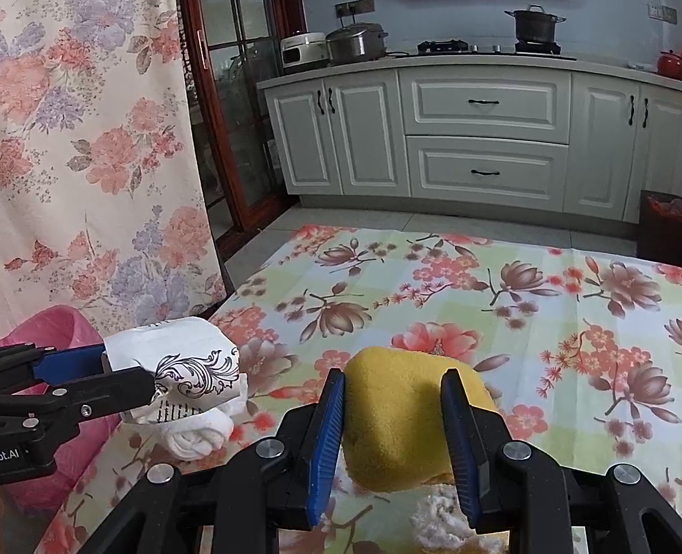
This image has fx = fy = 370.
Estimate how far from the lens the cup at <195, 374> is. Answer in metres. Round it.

0.17

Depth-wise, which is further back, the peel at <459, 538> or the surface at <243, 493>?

peel at <459, 538>

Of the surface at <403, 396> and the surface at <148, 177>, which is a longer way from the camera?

surface at <148, 177>

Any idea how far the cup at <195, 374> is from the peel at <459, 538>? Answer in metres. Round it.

0.16

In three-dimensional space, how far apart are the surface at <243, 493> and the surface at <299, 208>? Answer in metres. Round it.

2.19

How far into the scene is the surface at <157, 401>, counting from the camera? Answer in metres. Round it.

0.16

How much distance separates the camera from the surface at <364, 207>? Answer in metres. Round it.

1.95

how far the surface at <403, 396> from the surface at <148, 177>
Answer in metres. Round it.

0.65

